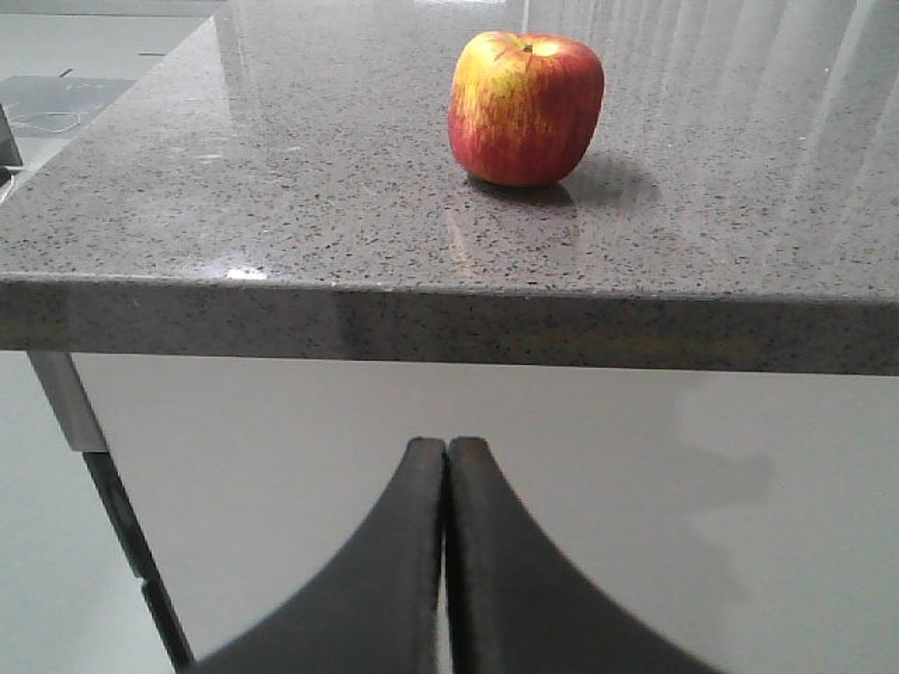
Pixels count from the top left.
The apple has a width of 0.068 meters.
